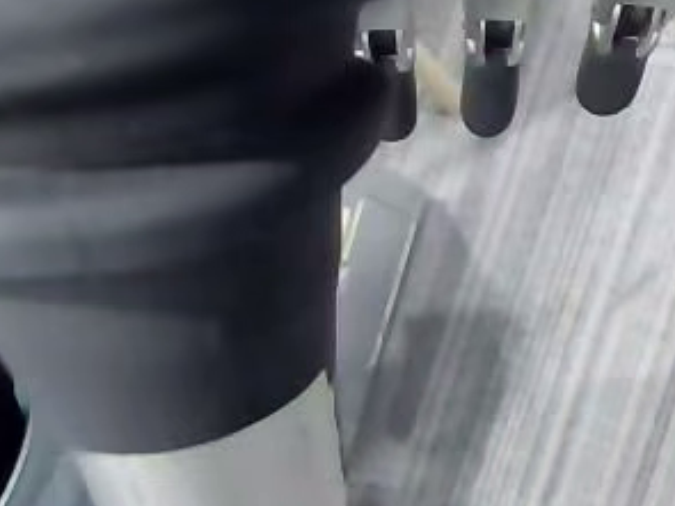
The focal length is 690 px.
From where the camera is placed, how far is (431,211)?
0.686m

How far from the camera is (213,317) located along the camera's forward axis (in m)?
0.055

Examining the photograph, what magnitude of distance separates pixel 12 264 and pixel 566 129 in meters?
0.631

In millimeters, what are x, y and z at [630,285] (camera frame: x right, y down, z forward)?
(249, 27, 578)

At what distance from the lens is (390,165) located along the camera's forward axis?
2.358 ft

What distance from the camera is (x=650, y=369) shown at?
1.835ft

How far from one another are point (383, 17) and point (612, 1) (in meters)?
0.056

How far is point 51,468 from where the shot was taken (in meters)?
0.462

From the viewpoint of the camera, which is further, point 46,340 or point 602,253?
point 602,253

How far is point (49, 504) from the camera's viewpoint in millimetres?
464

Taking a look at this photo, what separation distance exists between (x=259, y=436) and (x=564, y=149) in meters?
0.615

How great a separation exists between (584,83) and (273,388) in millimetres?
152

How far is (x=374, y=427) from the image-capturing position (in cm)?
68.1

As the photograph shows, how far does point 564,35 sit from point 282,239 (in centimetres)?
65.9

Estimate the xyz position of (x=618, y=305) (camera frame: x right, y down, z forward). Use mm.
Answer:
(240, 44, 580)

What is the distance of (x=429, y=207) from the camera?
68.8cm

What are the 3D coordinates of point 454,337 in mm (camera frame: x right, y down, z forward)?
(110, 79, 654)

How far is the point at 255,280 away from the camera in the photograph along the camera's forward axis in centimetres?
5.5

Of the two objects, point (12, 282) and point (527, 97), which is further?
point (527, 97)

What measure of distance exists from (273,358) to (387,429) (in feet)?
2.096

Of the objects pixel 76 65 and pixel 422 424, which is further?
pixel 422 424
